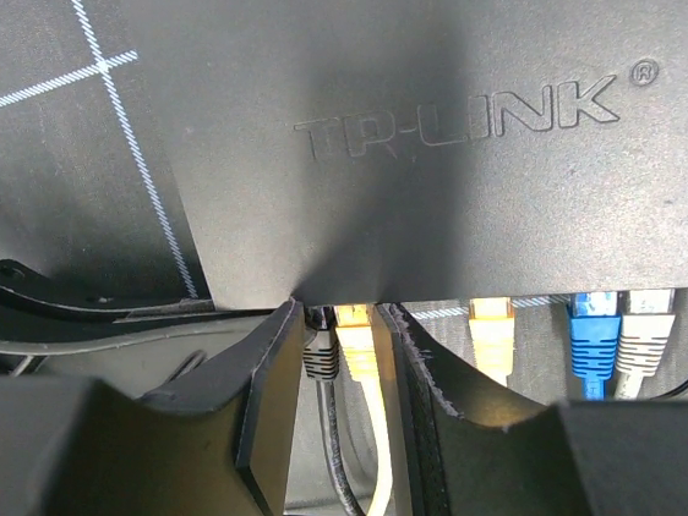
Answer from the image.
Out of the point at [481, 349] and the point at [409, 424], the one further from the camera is the point at [481, 349].
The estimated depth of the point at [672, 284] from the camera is 12 centimetres.
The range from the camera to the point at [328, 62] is 12 centimetres.
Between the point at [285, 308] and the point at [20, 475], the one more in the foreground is the point at [20, 475].
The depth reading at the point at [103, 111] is 17 centimetres.
